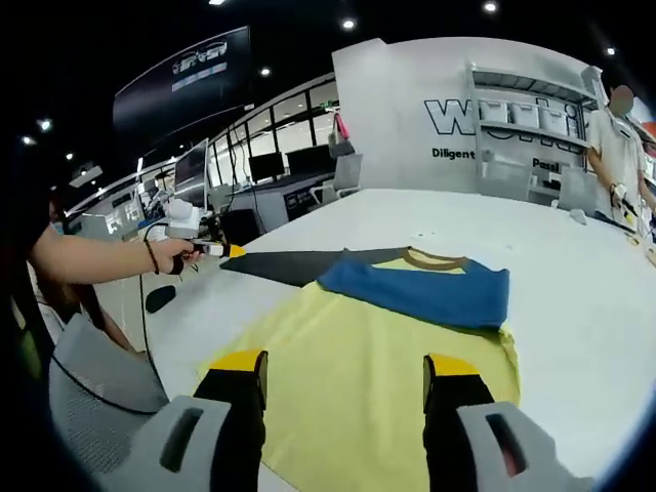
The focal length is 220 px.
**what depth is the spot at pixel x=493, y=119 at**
50.5 inches

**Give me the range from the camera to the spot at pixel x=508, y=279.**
10.8 inches

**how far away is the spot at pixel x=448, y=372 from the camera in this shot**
3.1 inches

